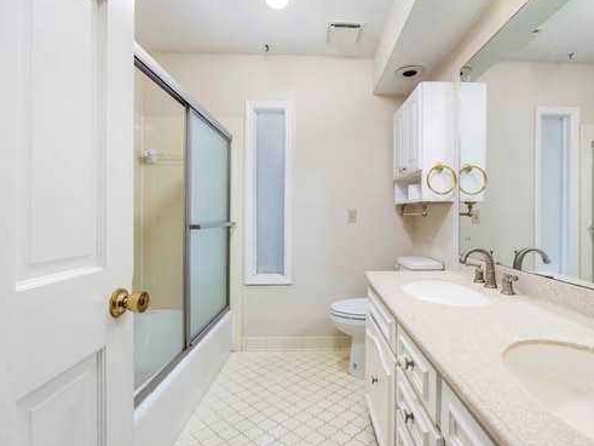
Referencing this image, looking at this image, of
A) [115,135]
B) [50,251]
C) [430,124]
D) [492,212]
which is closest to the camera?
[50,251]

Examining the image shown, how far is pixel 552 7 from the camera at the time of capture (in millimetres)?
969

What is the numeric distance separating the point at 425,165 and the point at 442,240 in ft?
1.70

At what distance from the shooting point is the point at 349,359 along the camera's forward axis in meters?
2.26

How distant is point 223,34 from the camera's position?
2.15m

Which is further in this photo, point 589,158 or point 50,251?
point 589,158

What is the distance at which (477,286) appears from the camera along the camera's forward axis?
1.31 m

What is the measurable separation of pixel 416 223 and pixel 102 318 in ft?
7.09

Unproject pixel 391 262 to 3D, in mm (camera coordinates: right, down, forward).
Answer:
(781, 316, 2376)

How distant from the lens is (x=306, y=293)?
244 cm

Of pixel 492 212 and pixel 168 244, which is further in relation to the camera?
pixel 168 244

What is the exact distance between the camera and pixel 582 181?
0.88m

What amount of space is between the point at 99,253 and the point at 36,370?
0.73 feet

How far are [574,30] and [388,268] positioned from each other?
1.79 meters

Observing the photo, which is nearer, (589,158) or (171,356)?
(589,158)

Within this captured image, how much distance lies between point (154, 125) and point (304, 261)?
157cm

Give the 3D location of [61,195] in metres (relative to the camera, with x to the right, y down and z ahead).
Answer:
(-0.41, -0.05, 0.58)

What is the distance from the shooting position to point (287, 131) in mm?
2394

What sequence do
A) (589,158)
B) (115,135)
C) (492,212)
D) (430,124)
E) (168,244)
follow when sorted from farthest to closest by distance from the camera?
(168,244) > (430,124) > (492,212) > (589,158) > (115,135)

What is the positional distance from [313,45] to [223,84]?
2.56ft

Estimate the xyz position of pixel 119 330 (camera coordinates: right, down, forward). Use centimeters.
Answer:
(-39, 24, 73)

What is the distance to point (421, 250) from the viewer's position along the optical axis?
7.30ft

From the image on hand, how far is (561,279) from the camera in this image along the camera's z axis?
0.97m
